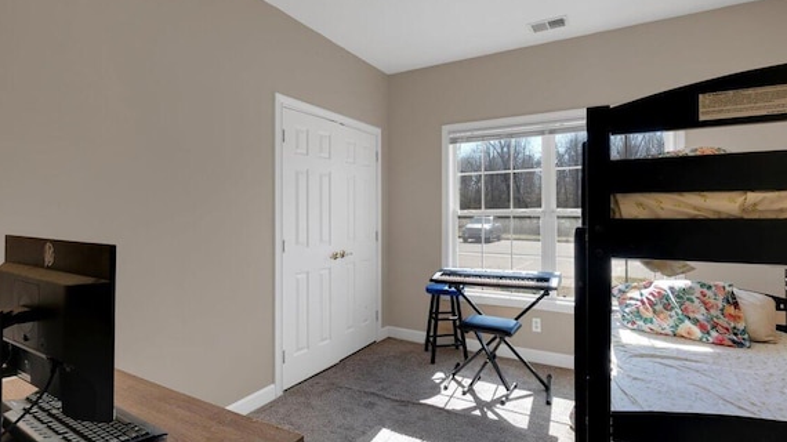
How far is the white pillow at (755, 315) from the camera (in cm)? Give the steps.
Edge pixels: (734, 288), (775, 339)
Physical span ≈ 41.0 cm
Span in pixels = √((775 − 734)² + (339 − 288)²) = 65 px
Focal length ≈ 380 px
Distance from the camera = focal length × physical span ÷ span in pixels = 380 × 41.0 ÷ 65 = 239.7 cm
